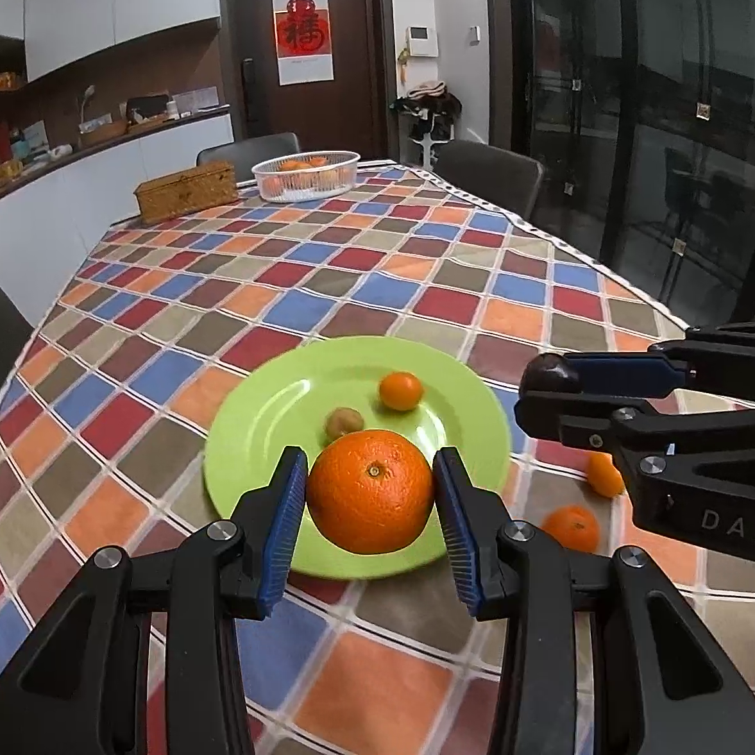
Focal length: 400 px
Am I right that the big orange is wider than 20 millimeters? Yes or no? Yes
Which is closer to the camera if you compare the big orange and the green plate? The big orange
